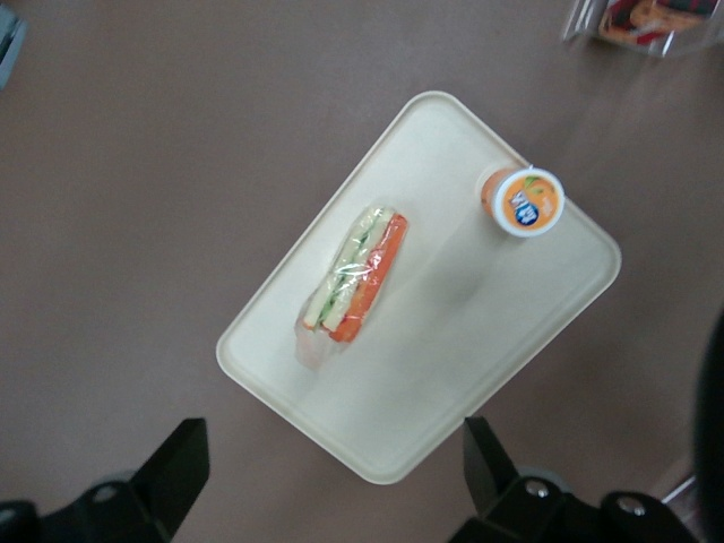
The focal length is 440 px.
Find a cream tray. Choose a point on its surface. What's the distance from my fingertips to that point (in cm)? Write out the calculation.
Where the fingertips would meet: pixel (339, 422), depth ≈ 15.5 cm
Cream tray: pixel (475, 341), depth ≈ 46.5 cm
Forward = object depth − fingertip depth = 46.5 − 15.5 = 31.0 cm
Right of the fingertips ≈ 12.6 cm
Down from the fingertips ≈ 2.0 cm
Straight-line distance = √(forward² + right² + down²) = √(31.0² + 12.6² + 2.0²) = 33.5 cm
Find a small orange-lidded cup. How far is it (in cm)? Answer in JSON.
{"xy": [526, 203], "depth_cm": 34.3}
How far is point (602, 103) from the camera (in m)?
0.40
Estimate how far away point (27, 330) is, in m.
0.51
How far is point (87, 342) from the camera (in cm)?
51.0
